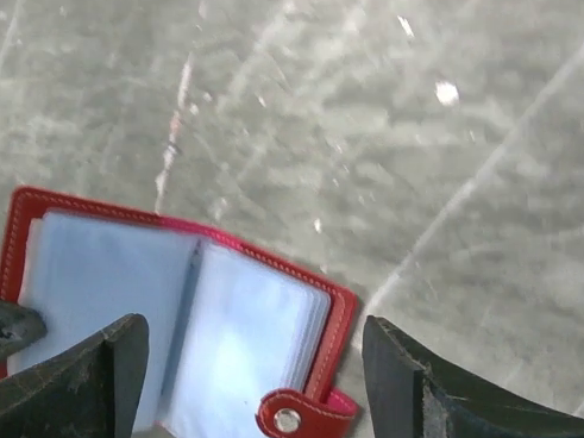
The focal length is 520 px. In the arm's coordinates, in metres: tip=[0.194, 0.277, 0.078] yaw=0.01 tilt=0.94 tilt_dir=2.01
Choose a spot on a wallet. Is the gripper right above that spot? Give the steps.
Wallet: pixel (251, 318)
Where the gripper would land: (337, 306)
Error right in the image: about -0.037 m
Error up in the image: about -0.007 m
Image right, in the arm's axes = (cos(yaw), sin(yaw)) = (cos(0.01), sin(0.01)) = (1.000, 0.010)
Image up, in the arm's axes = (-sin(yaw), cos(yaw)) = (-0.010, 1.000)
Move = error right * image right + error up * image up = -0.037 * (1.000, 0.010) + (-0.007) * (-0.010, 1.000) = (-0.037, -0.007) m
Goal = tip + move = (0.194, 0.277) + (-0.037, -0.007) = (0.157, 0.270) m
Length of the move = sqrt((-0.037)^2 + (-0.007)^2) = 0.038 m
Lined up (within 0.02 m)? 0.038 >= 0.02, so no
